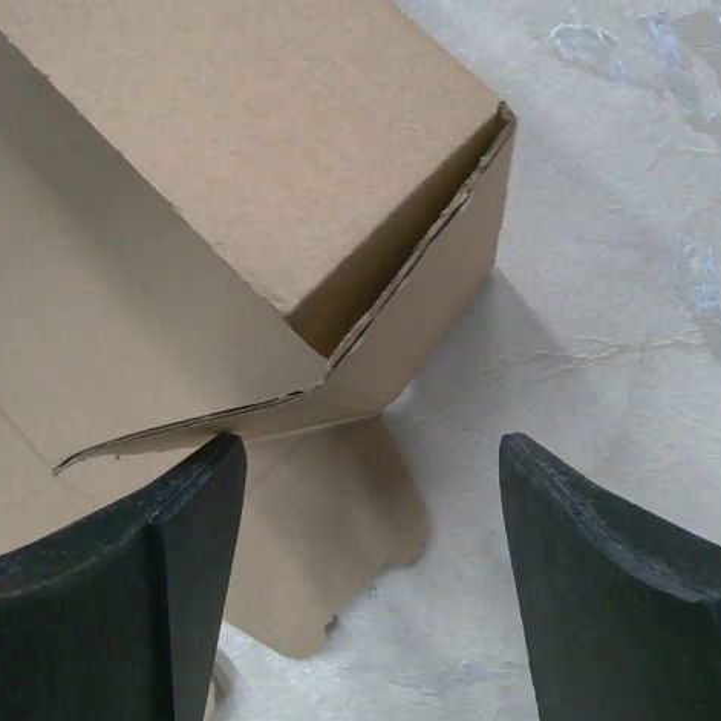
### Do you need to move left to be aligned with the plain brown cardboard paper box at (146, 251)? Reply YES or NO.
YES.

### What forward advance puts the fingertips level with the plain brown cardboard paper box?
8.0 cm.

